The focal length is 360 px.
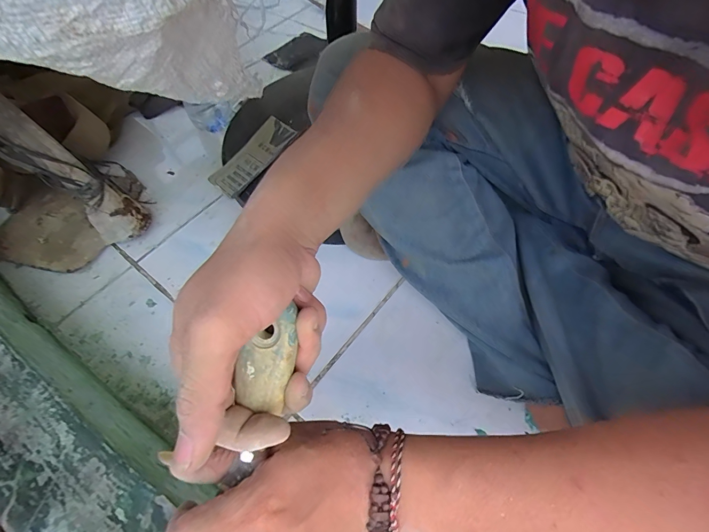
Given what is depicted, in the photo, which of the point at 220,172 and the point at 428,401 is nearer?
the point at 428,401

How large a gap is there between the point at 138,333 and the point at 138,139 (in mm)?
390

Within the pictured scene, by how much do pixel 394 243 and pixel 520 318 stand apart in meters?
0.14

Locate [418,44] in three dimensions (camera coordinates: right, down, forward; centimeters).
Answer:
(4.7, -16.5, 26.9)

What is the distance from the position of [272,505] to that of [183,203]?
1.574 ft

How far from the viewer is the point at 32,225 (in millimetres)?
533

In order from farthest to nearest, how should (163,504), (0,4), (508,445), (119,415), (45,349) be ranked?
(45,349) → (119,415) → (163,504) → (508,445) → (0,4)

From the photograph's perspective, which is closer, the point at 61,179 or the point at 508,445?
the point at 508,445

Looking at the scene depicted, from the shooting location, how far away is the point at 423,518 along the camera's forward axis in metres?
0.19

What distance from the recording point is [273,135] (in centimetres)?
54.4

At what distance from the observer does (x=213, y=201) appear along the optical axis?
54.9cm

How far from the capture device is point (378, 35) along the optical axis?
0.29 meters

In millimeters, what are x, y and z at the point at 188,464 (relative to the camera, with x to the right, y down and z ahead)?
(-68, 81, 148)

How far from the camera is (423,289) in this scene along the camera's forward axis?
393mm

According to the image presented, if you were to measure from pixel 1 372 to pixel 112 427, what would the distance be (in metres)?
0.10

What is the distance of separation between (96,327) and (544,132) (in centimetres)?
55.1

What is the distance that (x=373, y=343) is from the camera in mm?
419

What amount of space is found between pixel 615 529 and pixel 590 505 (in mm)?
11

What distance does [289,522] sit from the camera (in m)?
0.17

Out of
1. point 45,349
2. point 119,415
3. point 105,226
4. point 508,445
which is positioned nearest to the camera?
point 508,445

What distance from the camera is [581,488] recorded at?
0.16 meters

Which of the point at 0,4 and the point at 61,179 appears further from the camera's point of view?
the point at 61,179

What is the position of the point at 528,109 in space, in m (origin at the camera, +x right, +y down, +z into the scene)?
(0.172, -0.154, 0.357)
